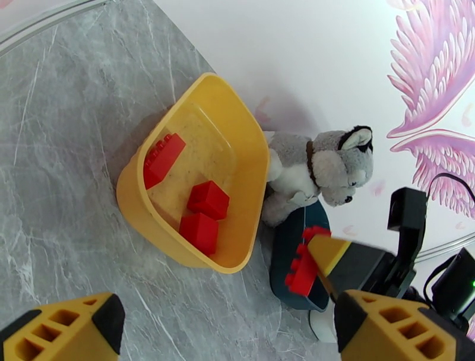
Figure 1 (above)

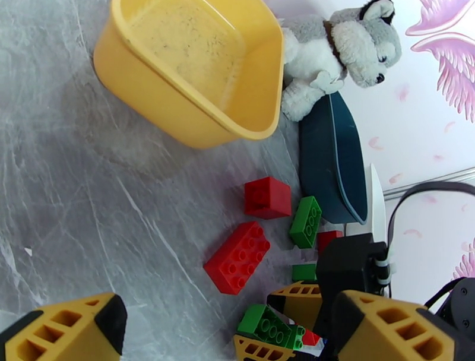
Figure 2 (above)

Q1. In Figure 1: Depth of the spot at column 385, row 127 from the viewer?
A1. 45.7 centimetres.

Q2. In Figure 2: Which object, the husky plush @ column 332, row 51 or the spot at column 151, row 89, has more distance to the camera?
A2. The husky plush @ column 332, row 51.

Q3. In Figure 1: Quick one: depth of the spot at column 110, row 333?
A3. 7.6 centimetres.

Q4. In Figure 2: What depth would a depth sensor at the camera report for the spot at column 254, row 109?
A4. 22.1 centimetres.

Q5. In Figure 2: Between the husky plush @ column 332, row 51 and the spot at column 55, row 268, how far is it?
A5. 35.7 centimetres.

